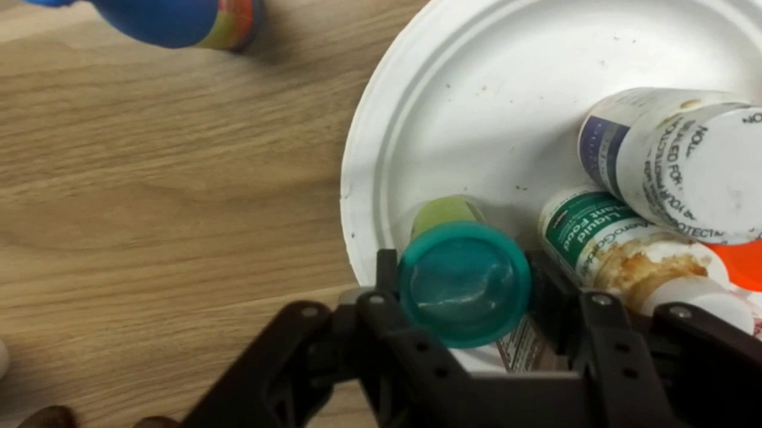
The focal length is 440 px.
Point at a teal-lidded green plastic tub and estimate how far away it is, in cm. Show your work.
Position in the image: (464, 285)
Endpoints: (412, 238), (517, 325)
Size in the image = sqrt((517 - 412)^2 + (325 - 238)^2) = 136 px
Real size: about 5.1 cm
Distance = focal length * real size / size in the image = 440 * 5.1 / 136 = 16.5 cm
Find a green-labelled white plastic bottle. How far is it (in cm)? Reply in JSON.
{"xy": [636, 255], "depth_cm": 14.0}
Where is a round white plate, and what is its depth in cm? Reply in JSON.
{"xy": [494, 119], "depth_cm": 20.1}
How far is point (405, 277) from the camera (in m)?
0.164
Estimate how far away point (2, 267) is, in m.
0.242
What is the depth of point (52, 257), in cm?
23.8
